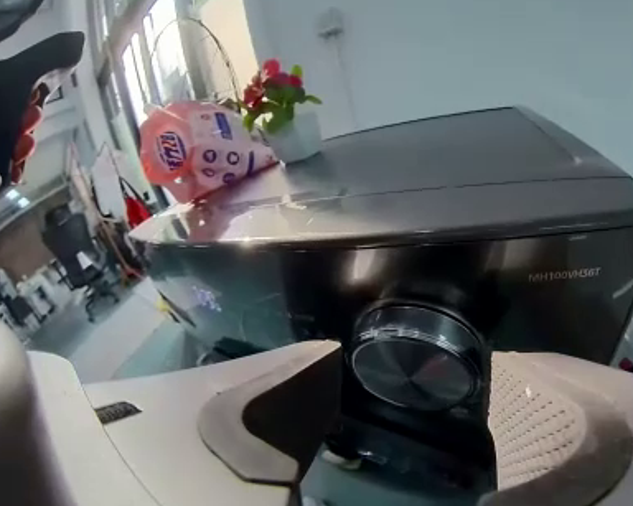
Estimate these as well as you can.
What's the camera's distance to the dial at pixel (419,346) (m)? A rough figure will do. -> 0.09m
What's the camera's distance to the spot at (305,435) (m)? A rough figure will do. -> 0.08m
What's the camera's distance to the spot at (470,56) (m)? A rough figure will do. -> 0.49m
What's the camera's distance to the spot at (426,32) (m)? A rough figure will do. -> 0.53m
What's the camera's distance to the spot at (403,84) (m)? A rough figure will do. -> 0.67m
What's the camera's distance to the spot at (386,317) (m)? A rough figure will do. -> 0.10m
